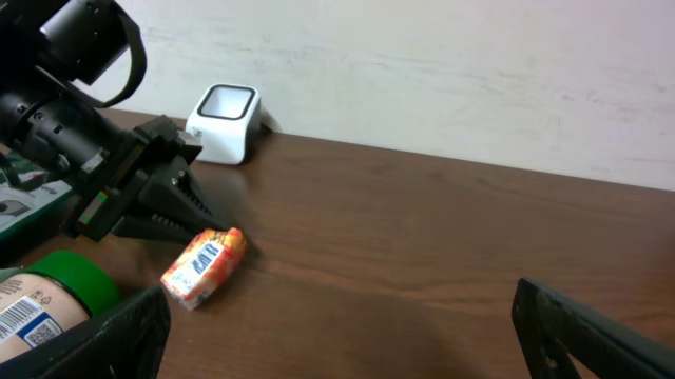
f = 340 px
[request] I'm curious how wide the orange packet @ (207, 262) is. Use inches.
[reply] 1.6
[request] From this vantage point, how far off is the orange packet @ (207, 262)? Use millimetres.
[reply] 258
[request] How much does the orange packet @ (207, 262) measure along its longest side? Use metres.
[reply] 0.068
